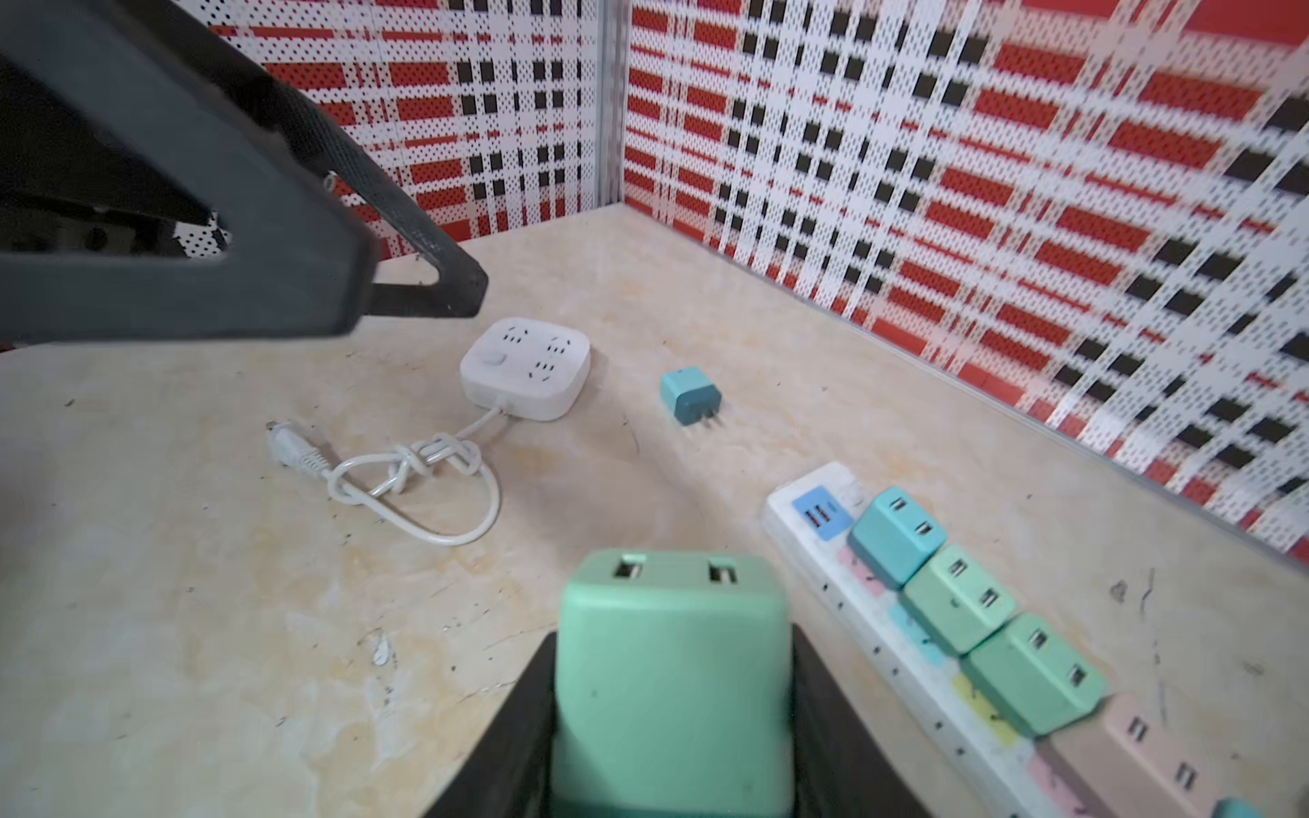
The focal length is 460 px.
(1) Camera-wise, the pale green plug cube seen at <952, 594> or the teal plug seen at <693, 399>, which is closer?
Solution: the pale green plug cube
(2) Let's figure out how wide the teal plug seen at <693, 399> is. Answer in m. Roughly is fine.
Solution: 0.05 m
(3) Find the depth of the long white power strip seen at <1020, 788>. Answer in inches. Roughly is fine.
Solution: 9 in
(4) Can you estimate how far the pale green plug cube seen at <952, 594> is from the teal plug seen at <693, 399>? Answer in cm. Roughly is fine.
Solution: 22 cm
